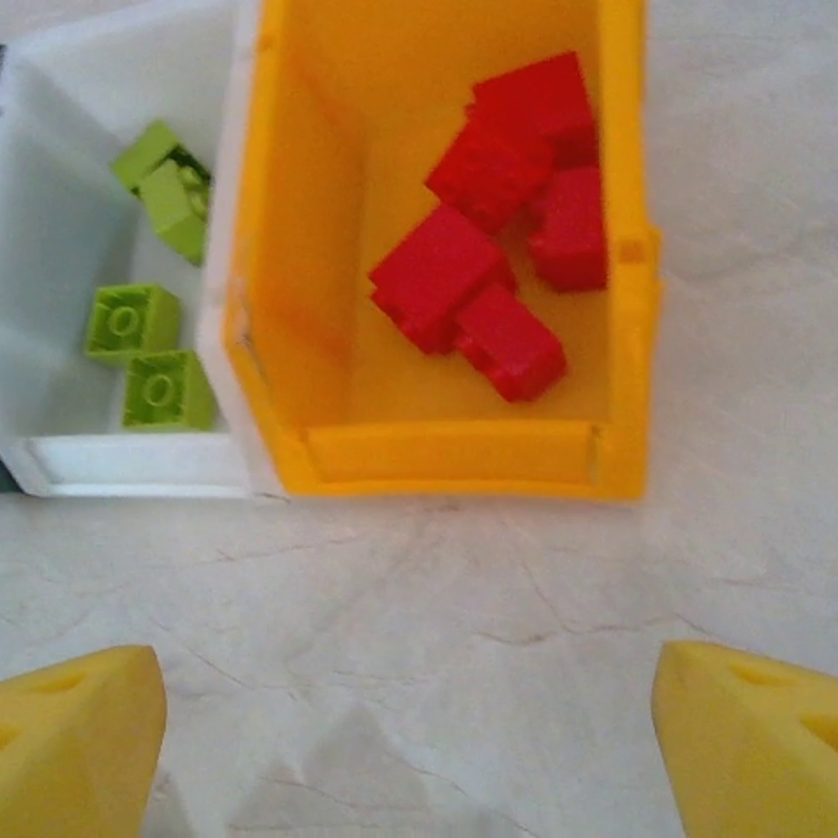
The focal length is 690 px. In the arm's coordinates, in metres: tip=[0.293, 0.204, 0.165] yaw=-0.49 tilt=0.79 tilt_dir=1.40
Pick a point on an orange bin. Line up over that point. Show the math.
Orange bin: at (439, 460)
Going straight down, the gripper lands at: (546, 642)
Gap right in the image ≈ -0.024 m
Gap up in the image ≈ 0.056 m
Image right, in the arm's axes = (cos(yaw), sin(yaw)) = (cos(-0.49), sin(-0.49)) = (0.882, -0.471)
Image up, in the arm's axes = (-sin(yaw), cos(yaw)) = (0.471, 0.882)
Move = gap right × image right + gap up × image up = -0.024 × (0.882, -0.471) + 0.056 × (0.471, 0.882) = (0.005, 0.061) m
Target = tip + move = (0.293, 0.204) + (0.005, 0.061) = (0.298, 0.265) m
Length of the move = √(0.005² + 0.061²) = 0.061 m
Lined up before moving (within 0.02 m)? 0.061 ≥ 0.02, so no
